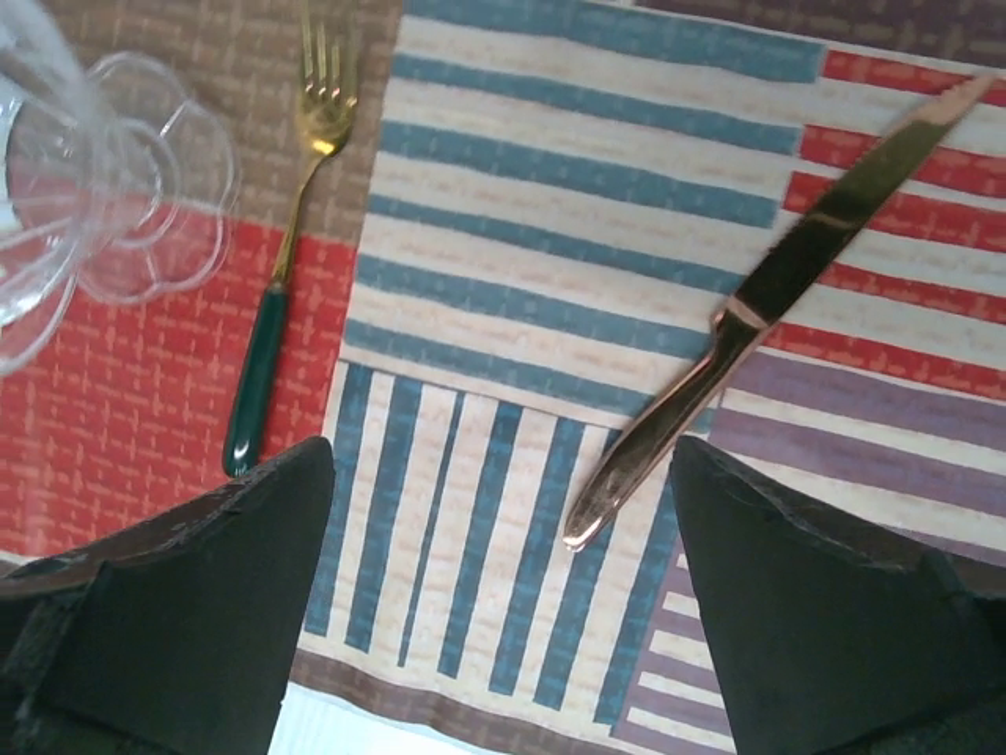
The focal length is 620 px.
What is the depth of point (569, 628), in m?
0.26
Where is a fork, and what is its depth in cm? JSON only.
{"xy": [326, 98], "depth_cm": 23.5}
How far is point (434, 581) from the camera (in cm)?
26.1
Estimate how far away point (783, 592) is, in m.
0.09
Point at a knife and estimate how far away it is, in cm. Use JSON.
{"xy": [794, 263], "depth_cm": 21.7}
